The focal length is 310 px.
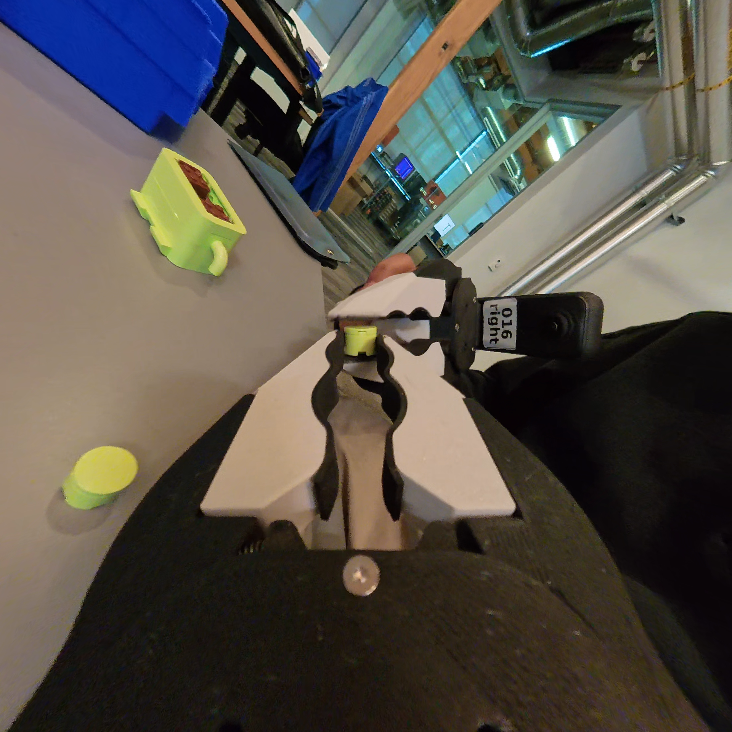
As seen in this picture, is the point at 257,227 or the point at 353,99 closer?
the point at 257,227

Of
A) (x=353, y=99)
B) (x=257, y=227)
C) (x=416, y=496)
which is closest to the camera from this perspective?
(x=416, y=496)

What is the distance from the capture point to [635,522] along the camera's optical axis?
0.201 m

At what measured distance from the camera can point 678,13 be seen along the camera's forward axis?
1724 mm

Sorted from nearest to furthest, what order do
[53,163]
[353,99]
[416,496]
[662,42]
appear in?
[416,496], [53,163], [353,99], [662,42]

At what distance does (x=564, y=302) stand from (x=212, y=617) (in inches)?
9.18

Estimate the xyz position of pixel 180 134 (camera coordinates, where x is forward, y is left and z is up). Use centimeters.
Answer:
(32.3, 19.5, 24.4)

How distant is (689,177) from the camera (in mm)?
2271

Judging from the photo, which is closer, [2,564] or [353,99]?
[2,564]

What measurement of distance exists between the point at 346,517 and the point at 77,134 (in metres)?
0.302

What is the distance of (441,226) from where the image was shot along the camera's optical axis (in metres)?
4.289

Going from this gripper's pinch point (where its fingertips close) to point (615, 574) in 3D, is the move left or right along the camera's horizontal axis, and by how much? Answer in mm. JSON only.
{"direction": "right", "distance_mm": 44}

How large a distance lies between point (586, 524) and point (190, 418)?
151 mm

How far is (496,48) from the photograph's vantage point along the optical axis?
386.0 cm

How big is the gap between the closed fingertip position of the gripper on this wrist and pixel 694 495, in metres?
0.233

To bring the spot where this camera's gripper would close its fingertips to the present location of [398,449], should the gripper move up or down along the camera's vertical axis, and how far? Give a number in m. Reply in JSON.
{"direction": "down", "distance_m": 0.035}

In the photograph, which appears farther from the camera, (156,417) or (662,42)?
(662,42)

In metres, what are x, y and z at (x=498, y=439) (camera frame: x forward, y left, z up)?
(0.081, -0.035, -0.019)

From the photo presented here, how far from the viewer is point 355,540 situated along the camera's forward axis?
6.98 inches

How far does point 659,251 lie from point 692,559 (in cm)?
310.7

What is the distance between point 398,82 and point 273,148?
112.4 centimetres

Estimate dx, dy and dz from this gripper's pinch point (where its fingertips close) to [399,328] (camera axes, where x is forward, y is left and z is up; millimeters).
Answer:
(76, -25, 14)

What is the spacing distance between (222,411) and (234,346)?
0.051 meters

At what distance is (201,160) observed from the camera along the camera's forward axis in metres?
0.324

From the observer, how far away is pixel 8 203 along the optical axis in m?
0.139

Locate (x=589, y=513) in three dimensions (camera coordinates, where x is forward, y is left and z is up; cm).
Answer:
(21.7, -15.7, -10.4)

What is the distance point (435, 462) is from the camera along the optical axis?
0.074 metres
